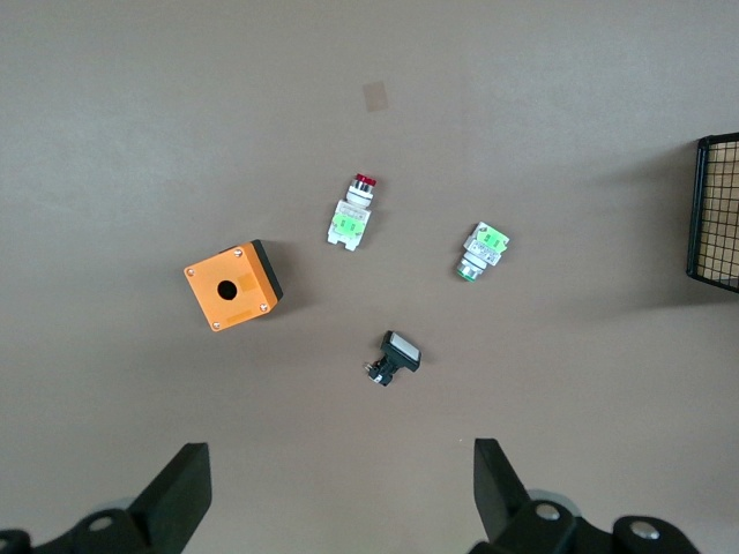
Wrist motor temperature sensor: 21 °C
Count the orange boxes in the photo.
Just one
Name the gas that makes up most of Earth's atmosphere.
Nitrogen
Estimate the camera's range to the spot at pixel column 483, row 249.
Around 494 mm.
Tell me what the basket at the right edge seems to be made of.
It seems to be made of black metal wire.
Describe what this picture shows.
Small switch-like parts and an orange box with a round hole lie on a plain grey surface, with a black wire basket at the right edge and dark gripper fingers at the bottom.
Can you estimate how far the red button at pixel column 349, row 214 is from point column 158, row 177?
It comes to 228 mm.
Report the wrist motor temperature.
21 °C
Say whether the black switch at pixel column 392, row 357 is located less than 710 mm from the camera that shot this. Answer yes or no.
Yes
